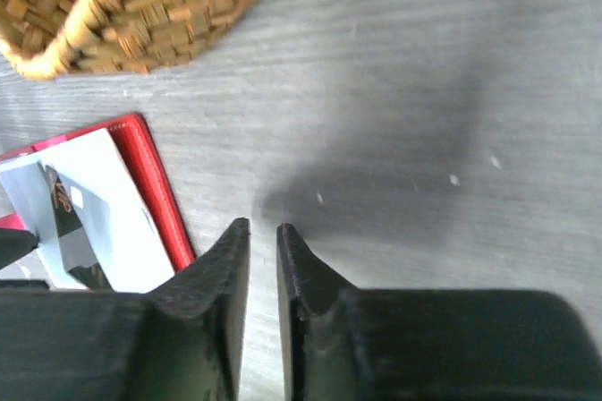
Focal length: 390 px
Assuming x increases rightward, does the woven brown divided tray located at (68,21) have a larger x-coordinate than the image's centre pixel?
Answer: No
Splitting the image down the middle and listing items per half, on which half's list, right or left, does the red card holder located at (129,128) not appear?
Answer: Right
